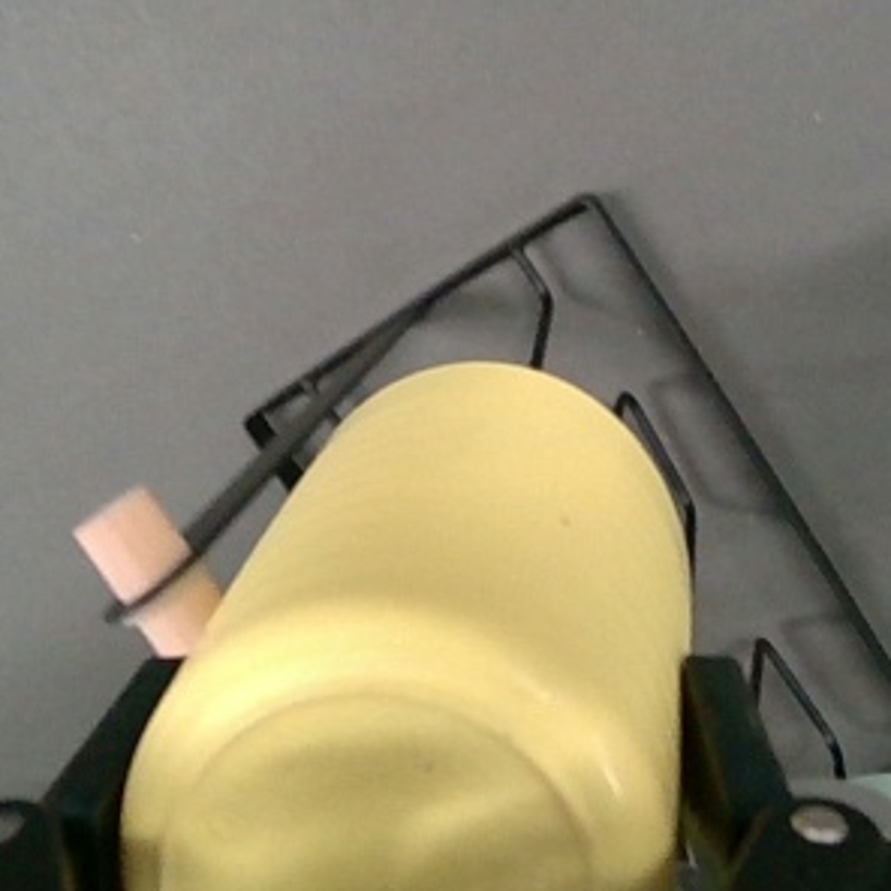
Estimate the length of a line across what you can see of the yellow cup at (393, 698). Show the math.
Physical size ≈ 5.6 cm
Endpoints: (164, 698), (678, 698)
Size in the image = 678 - 164 = 514 px
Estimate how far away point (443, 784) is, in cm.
11.2
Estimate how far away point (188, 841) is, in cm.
11.6
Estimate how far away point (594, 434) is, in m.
0.179
